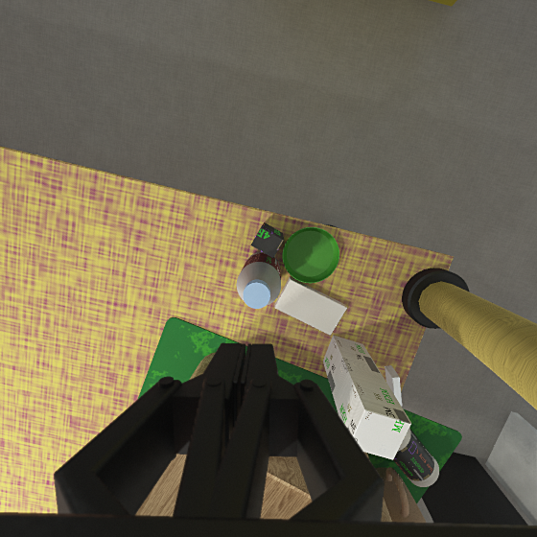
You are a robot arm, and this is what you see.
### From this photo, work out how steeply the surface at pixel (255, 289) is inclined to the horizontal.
1°.

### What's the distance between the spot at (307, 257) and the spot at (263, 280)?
13 centimetres.

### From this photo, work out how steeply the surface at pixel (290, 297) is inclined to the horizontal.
0°.

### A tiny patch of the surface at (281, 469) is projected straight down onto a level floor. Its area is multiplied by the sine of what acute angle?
0°.

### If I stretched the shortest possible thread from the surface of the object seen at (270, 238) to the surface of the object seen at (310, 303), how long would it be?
5 centimetres.

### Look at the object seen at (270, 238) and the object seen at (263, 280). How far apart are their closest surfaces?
1 centimetre.

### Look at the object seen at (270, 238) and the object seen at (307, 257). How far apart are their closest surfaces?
1 centimetre.

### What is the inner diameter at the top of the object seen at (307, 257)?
8 centimetres.

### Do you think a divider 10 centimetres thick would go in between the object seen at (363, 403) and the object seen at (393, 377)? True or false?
False.

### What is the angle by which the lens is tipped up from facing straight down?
13°.

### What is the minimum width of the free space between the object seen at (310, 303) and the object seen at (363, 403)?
1 centimetre.

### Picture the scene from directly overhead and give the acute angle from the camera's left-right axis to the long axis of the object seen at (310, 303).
27°.

